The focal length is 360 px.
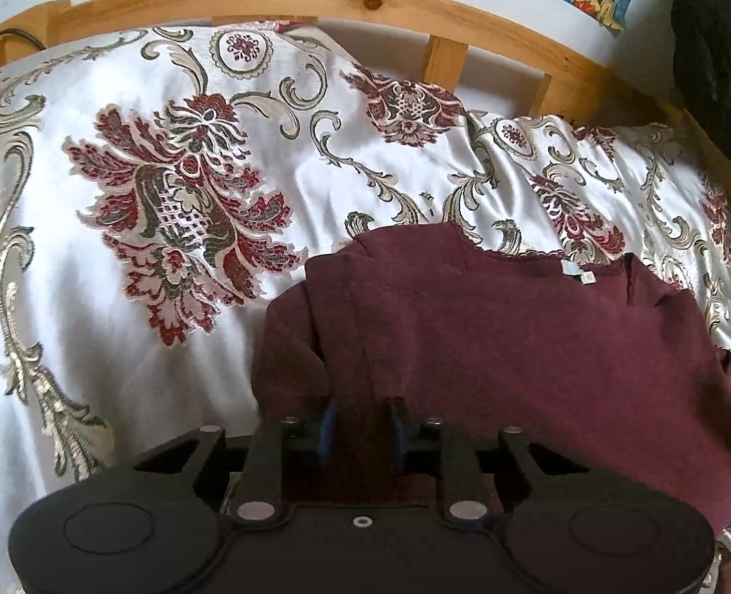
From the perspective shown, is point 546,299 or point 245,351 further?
point 546,299

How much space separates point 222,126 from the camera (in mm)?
235

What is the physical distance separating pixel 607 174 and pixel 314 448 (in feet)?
1.58

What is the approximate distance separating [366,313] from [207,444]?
11.0cm

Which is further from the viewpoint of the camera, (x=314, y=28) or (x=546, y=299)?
(x=314, y=28)

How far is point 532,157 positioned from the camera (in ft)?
1.26

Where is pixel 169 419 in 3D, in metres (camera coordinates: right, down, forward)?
(-0.089, 0.055, 0.139)

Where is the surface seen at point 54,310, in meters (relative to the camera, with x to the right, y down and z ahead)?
(-0.138, 0.003, 0.115)

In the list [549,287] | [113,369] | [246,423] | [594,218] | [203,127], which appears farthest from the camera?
[594,218]

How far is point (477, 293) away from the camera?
0.22m

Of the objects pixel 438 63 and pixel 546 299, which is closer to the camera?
pixel 546 299

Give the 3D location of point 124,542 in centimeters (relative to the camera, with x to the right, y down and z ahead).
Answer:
(-4.1, 4.1, 4.0)

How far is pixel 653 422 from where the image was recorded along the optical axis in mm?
195

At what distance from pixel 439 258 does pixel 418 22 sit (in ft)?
1.05

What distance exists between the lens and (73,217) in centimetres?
13.4

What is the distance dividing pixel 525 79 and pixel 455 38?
140 millimetres

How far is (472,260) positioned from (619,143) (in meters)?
0.39

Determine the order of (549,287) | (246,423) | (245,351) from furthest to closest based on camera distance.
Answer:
(549,287) > (245,351) > (246,423)

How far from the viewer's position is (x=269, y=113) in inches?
10.97

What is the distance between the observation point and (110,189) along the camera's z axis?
0.505 feet

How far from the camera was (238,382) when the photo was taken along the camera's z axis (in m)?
0.17

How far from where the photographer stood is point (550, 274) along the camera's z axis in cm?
26.5

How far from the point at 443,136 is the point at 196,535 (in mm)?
402
